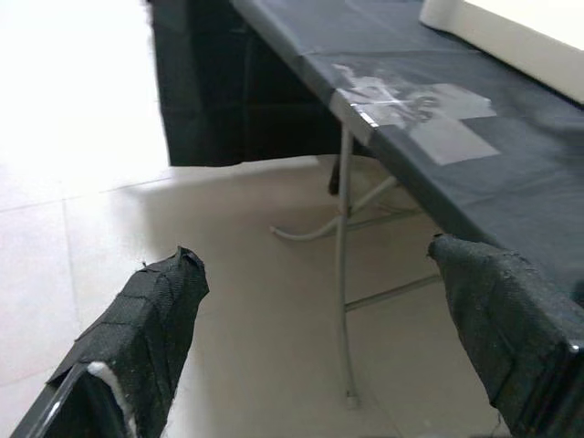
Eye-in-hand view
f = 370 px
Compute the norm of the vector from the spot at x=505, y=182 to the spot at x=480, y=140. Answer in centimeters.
4.1 cm
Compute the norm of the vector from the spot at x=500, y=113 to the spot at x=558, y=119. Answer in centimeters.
4.8 cm
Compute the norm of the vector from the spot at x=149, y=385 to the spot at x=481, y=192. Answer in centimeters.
19.7 cm
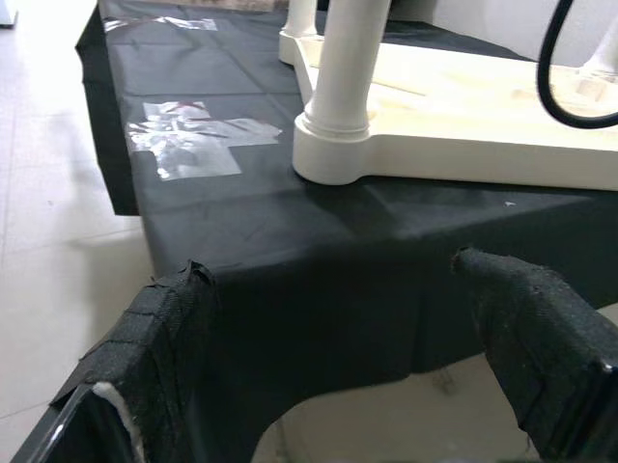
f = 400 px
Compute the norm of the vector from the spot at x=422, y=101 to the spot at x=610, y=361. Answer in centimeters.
39.2 cm
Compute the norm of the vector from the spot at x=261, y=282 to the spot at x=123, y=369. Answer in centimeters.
13.4 cm
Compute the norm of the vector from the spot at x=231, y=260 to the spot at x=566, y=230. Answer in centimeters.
23.7 cm
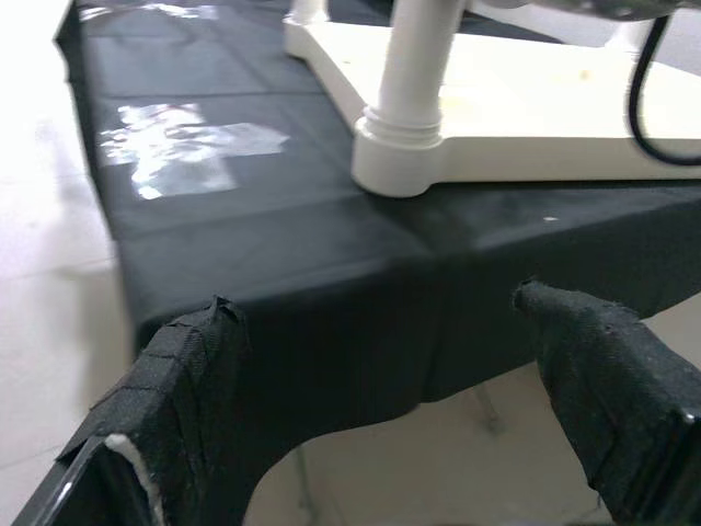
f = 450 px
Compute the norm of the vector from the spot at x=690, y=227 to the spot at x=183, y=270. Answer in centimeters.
32.9 cm
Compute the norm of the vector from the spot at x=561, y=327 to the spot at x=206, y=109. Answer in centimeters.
32.3 cm
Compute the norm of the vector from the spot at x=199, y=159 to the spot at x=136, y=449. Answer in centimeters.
24.6 cm
